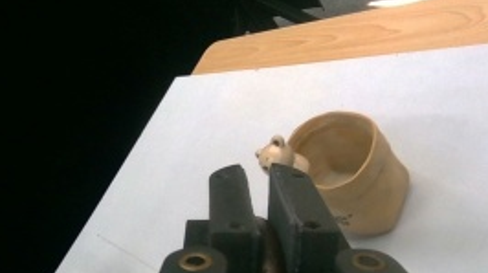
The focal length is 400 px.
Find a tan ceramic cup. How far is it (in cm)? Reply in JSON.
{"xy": [358, 174], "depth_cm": 25.8}
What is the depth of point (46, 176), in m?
1.151
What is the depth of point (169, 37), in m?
1.397
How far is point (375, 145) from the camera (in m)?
0.262
